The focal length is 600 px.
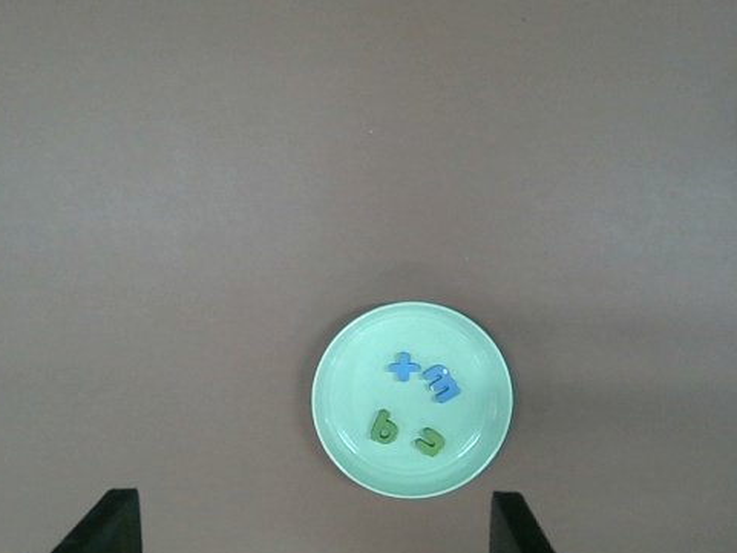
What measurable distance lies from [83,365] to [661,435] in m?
0.612

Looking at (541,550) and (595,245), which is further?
(595,245)

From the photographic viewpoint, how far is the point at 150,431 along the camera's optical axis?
0.611 meters

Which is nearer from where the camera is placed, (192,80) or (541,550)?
(541,550)

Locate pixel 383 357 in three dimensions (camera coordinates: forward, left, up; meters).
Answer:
(0.609, -0.016, -0.084)

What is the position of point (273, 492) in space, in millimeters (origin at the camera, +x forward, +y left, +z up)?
(617, 101, -229)

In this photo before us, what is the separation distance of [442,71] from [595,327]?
0.306 metres

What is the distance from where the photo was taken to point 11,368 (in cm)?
60.4

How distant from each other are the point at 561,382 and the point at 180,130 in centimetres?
47.0

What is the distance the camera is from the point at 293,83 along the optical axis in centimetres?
60.3

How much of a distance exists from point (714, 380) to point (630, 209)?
0.203m

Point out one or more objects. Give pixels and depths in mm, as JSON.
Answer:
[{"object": "green plate", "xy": [348, 434], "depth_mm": 610}]

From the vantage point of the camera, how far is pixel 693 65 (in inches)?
24.16

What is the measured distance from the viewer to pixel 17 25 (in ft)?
1.945

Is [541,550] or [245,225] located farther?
[245,225]

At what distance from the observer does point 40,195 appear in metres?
0.599

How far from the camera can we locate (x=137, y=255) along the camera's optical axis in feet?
1.982

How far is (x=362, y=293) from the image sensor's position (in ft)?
2.009
